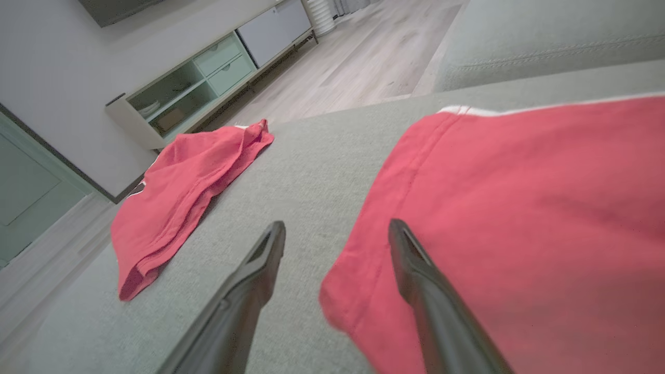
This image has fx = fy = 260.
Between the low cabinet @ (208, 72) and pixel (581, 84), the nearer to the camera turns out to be pixel (581, 84).
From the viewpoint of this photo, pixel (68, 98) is 149.7 cm away.
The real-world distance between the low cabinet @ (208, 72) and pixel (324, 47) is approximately 115.0 cm.
